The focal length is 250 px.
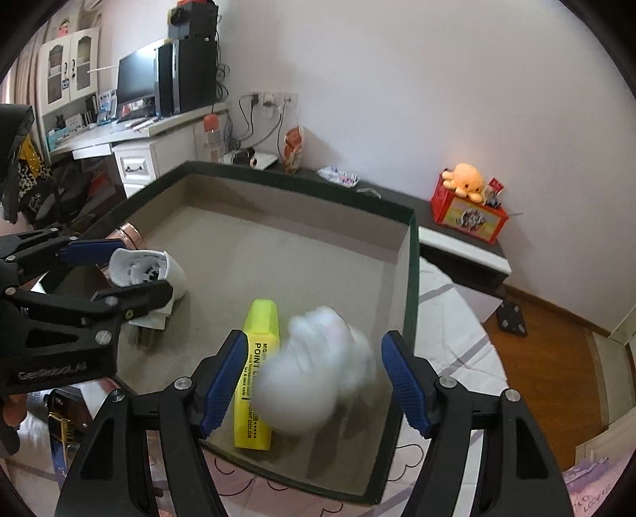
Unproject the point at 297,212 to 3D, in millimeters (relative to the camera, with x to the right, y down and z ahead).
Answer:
(-16, -63, 255)

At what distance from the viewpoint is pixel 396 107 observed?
0.83m

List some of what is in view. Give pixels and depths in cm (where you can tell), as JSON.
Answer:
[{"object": "highlighter", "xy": [256, 358], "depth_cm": 14.1}, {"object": "monitor", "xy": [134, 83]}]

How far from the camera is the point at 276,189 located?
0.25 metres

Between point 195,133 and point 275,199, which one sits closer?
point 275,199

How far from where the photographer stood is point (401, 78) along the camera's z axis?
28.79 inches

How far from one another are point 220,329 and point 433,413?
0.15 meters

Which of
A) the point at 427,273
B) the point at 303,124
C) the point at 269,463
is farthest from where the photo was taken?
the point at 303,124

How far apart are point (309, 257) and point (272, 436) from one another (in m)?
0.16

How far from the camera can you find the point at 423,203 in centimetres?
103.7

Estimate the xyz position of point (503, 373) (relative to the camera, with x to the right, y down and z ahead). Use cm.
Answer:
(17.3, 9.2, 15.9)

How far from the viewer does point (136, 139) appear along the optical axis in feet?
2.23

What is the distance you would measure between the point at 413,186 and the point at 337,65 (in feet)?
2.20

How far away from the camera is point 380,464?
7.7cm

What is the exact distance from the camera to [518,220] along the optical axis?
0.94m

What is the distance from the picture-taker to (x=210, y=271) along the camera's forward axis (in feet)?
0.68

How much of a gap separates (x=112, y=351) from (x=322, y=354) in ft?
0.31

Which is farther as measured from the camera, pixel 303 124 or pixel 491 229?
pixel 303 124
